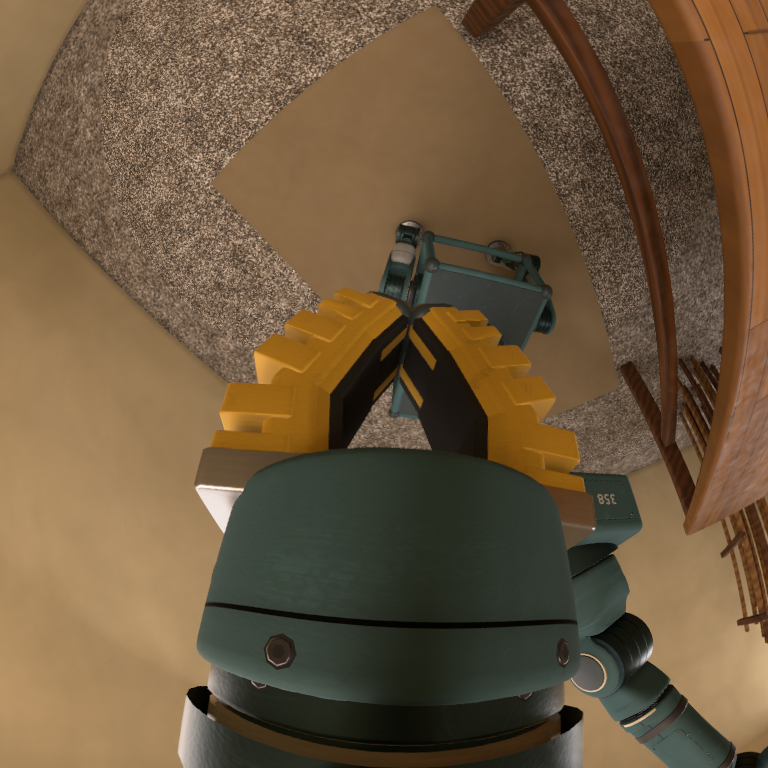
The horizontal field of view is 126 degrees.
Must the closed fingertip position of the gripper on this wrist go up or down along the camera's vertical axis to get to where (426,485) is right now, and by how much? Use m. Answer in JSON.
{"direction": "down", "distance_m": 0.024}

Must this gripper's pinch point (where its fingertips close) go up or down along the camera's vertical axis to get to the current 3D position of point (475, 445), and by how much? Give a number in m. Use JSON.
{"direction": "down", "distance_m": 0.025}

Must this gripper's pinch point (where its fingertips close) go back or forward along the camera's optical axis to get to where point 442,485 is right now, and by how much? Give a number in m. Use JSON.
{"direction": "back", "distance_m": 0.075}

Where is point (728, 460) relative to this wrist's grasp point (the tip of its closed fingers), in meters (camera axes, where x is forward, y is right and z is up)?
(0.392, 0.789, -0.188)

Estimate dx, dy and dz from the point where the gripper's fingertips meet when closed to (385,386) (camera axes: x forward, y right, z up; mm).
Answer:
(1, -6, -12)

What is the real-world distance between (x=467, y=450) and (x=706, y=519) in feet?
4.424

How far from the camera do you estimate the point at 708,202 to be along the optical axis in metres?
0.805

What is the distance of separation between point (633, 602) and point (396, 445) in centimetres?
190.0

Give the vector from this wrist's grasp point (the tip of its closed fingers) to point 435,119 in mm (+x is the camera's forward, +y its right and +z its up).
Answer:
(707, 147, 779)

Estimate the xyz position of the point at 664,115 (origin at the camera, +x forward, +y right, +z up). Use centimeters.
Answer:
(64.5, 94.7, 90.7)

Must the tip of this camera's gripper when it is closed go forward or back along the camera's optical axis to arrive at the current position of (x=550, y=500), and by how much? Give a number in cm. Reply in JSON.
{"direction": "back", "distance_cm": 6.6}

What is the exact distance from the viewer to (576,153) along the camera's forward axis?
833mm

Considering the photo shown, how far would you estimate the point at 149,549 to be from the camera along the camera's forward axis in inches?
39.24

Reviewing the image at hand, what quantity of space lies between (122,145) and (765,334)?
1837 mm

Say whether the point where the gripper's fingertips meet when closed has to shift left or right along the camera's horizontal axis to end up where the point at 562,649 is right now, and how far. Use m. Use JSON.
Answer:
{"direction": "right", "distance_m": 0.016}

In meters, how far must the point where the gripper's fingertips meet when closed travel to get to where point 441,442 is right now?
0.035

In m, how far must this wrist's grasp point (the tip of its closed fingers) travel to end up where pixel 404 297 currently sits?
0.705

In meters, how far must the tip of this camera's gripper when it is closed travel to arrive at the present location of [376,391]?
0.017

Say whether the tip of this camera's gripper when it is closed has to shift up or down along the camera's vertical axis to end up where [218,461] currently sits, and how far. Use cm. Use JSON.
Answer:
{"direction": "down", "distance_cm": 2.5}

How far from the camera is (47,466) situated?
78.0 centimetres
